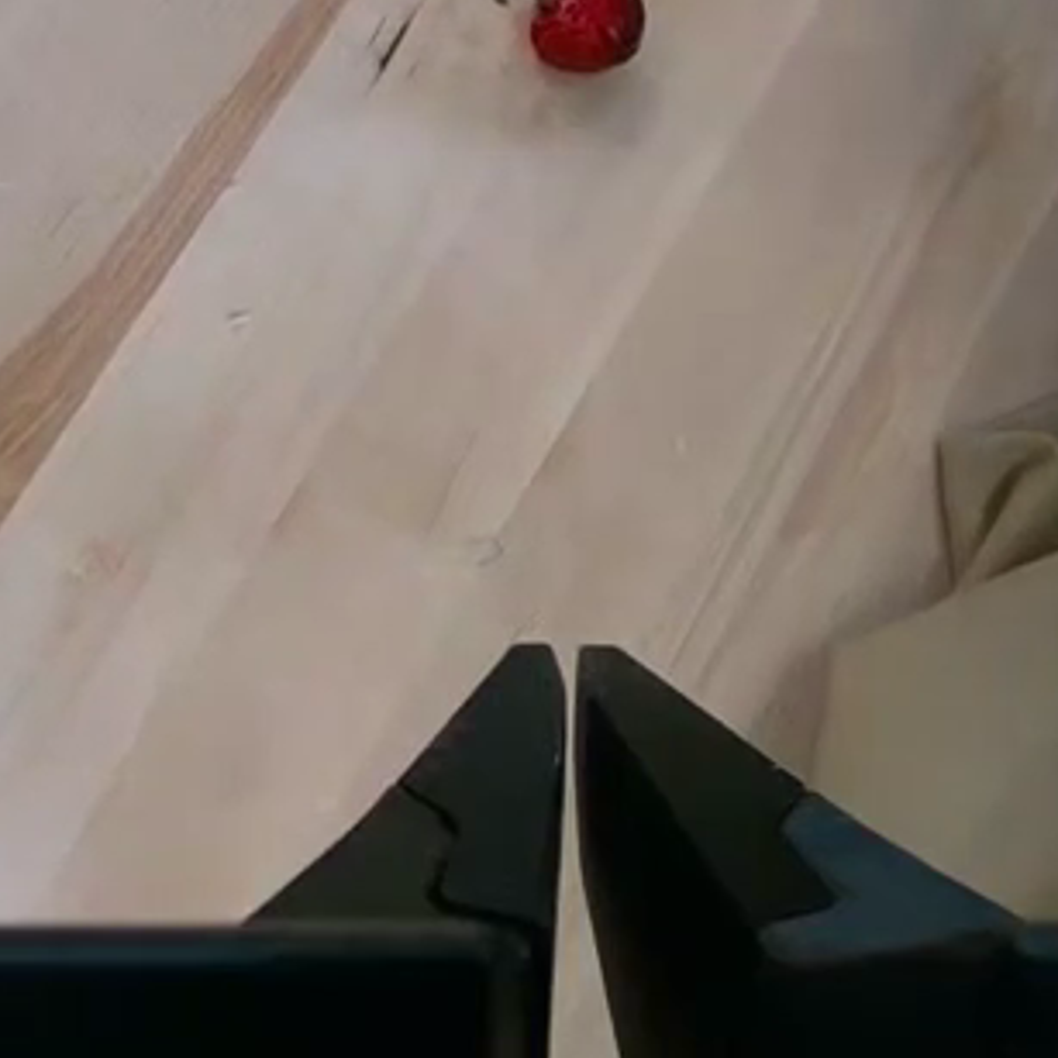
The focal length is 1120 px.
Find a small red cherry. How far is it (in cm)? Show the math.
Position in the image: (580, 22)
Edge pixels: (530, 31), (641, 5)
Size in pixels = √((641 − 530)² + (31 − 5)²) = 114 px
Actual size ≈ 2.3 cm
Distance from the camera = focal length × actual size ÷ size in pixels = 1120 × 2.3 ÷ 114 = 22.6 cm
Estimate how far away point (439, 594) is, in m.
0.240
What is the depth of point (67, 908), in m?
0.216
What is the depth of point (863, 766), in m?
0.259
